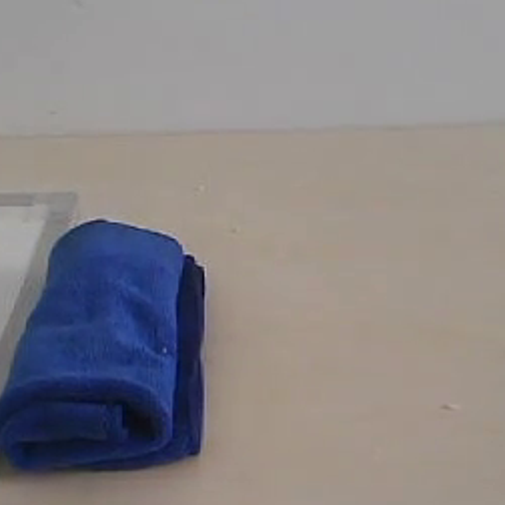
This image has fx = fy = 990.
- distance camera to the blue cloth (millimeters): 381
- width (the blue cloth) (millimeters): 79
